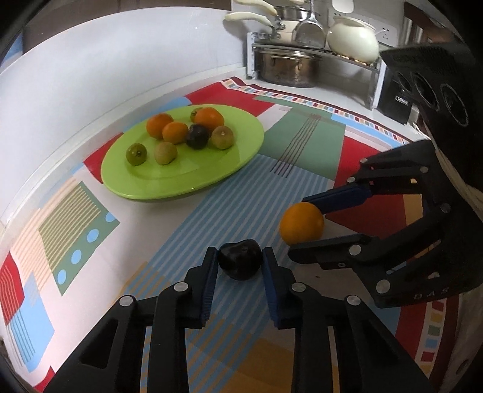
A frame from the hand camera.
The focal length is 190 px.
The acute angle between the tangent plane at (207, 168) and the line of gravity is 72 degrees.
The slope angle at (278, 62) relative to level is 82 degrees.
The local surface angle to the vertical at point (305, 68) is 3 degrees.
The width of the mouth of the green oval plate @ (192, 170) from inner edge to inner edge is 19.4cm.
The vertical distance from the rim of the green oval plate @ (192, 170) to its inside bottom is 1.5cm.
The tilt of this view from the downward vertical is 42 degrees.
